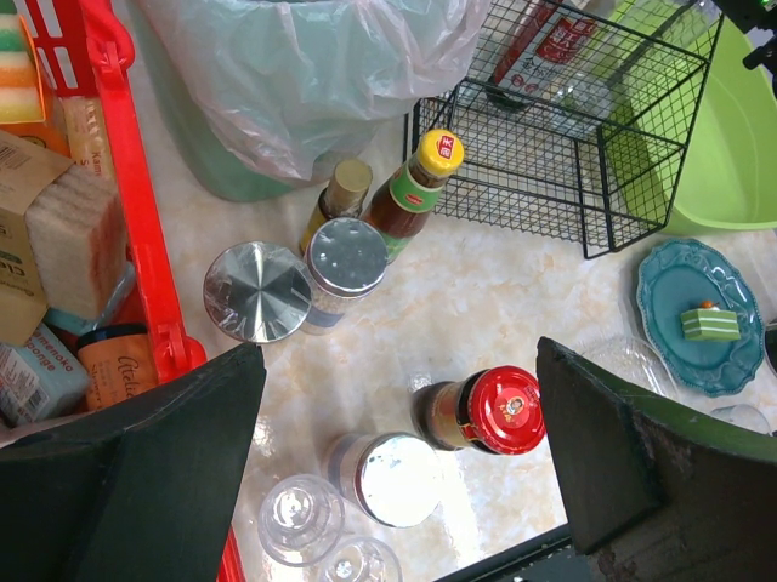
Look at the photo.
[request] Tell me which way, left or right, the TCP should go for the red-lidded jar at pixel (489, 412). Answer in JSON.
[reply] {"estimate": "right"}
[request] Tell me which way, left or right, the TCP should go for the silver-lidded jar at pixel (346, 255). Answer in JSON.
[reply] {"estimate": "left"}
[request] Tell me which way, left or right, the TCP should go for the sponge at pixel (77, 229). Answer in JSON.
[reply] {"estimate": "left"}
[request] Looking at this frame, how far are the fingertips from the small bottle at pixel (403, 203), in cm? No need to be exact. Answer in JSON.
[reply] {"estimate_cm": 25}
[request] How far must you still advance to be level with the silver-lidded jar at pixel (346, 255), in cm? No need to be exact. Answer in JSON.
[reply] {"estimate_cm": 15}
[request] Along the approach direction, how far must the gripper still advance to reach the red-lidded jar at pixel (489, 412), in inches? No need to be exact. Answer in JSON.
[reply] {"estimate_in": 3}
